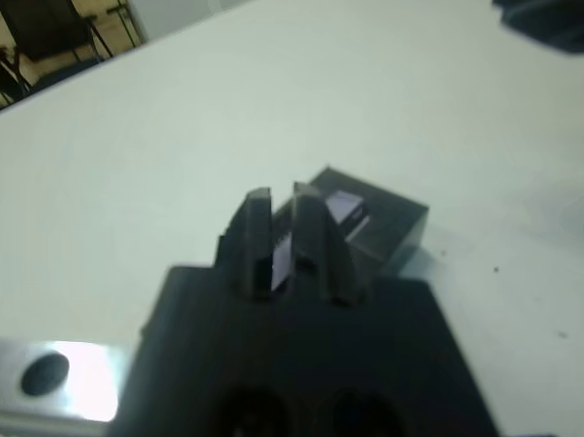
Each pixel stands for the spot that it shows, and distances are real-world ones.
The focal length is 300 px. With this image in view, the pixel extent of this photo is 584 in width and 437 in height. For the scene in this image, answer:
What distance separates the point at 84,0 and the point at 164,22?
53.5cm

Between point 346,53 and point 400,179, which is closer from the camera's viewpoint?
point 400,179

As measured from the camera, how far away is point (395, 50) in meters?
0.322

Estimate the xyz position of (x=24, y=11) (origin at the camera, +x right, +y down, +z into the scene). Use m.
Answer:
(-1.615, -1.252, 1.683)

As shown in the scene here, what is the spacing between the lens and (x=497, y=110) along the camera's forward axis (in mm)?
218

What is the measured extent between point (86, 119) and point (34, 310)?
265 millimetres

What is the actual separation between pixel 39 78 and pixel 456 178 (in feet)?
8.595

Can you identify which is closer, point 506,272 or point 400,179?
point 506,272

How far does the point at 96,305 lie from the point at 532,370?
0.196 m

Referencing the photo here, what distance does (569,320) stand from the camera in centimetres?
11.5

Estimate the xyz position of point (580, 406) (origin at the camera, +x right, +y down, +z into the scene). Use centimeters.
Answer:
(9.2, 6.0, 9.6)

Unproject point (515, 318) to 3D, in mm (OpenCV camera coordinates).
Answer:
(86, 38, 120)

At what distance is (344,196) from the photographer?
144mm

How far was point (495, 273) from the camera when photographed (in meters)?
0.134

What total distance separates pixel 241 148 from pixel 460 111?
166 mm

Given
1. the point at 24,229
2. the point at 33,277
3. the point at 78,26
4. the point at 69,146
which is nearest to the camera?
the point at 33,277

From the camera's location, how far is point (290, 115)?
26.5 centimetres

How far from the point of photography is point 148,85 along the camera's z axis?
0.384 meters

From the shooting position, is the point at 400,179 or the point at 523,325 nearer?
the point at 523,325

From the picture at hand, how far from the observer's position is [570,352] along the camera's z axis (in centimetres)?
10.7

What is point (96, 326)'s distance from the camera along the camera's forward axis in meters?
0.150

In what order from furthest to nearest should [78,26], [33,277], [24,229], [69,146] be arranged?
1. [78,26]
2. [69,146]
3. [24,229]
4. [33,277]

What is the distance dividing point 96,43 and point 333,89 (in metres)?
2.446
